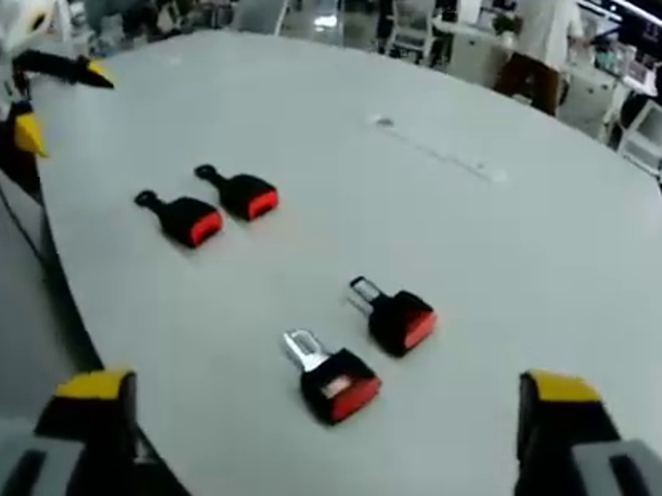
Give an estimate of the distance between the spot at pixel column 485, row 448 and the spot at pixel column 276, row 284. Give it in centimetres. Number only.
26.0

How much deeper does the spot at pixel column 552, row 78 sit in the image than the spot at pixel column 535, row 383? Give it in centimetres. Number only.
184.5

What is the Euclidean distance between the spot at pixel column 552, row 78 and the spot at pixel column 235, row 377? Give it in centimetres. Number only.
282.1

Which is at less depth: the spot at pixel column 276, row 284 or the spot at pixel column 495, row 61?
spot at pixel column 276, row 284

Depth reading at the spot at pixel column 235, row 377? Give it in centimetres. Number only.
26.5

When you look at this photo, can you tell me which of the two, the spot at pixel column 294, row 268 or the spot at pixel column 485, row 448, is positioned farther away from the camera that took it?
spot at pixel column 294, row 268

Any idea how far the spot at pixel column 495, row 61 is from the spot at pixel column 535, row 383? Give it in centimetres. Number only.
328.9

